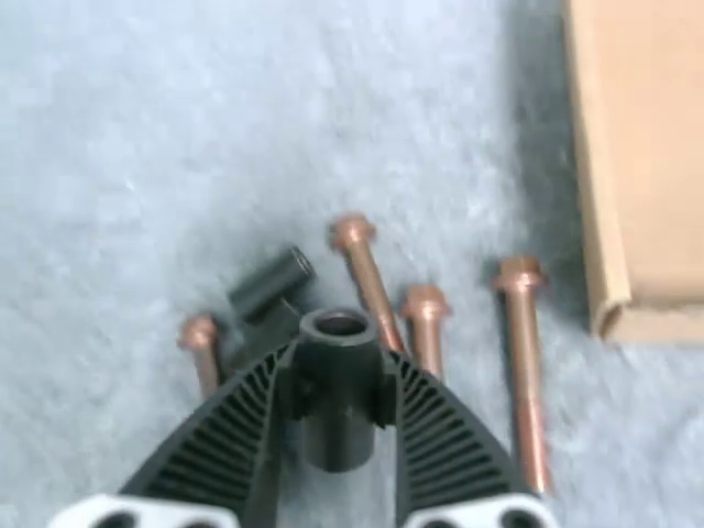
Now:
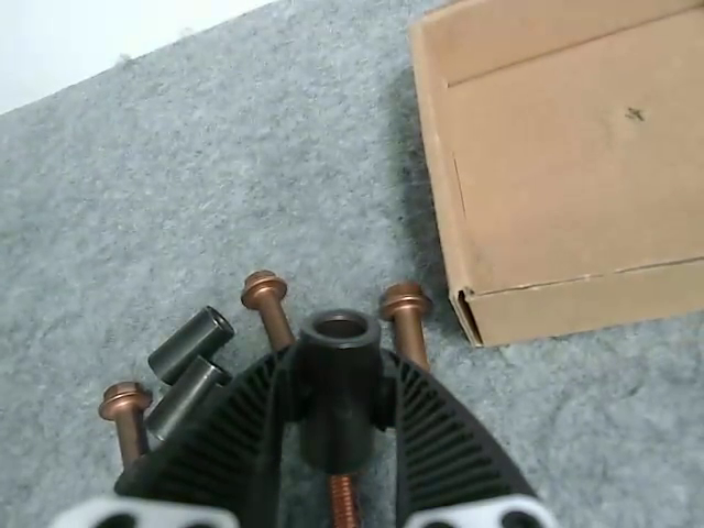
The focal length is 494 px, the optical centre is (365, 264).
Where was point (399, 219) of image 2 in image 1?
[512, 168]
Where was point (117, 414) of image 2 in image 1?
[195, 346]
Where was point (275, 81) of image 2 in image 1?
out of view
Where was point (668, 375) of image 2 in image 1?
out of view
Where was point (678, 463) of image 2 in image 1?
out of view
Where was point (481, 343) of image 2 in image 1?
[601, 339]
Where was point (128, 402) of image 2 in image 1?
[205, 338]
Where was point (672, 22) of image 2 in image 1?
out of view
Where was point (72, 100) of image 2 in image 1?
out of view
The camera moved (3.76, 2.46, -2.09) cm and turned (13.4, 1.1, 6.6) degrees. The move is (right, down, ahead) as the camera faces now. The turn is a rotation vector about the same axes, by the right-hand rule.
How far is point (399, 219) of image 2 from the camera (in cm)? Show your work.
Same point in image 1: (512, 168)
Lens distortion: small
Corrected for the turn = (512, 168) rotated by (-13.4, -1.1, -6.6) degrees = (494, 269)
Shift in x = 494 - 399 = 95 px
Pixels from centre = 494 - 365 = 129 px
Depth = (focal length · move right - pixels from centre · move ahead) / shift = (494 · 3.76 - 129 · (-2.09)) / 95 = (1857.44 - (-269.61)) / 95 = 2127.05 / 95 = 22.4 cm
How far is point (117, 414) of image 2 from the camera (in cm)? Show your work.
Same point in image 1: (195, 346)
Lens distortion: small
Corrected for the turn = (195, 346) rotated by (-13.4, -1.1, -6.6) degrees = (189, 495)
Shift in y = 495 - 414 = 81 px
Pixels from centre = 495 - 264 = 231 px
Depth = (focal length · move down - pixels from centre · move ahead) / shift = (494 · 2.46 - 231 · (-2.09)) / 81 = (1215.24 - (-482.79)) / 81 = 1698.03 / 81 = 21.0 cm
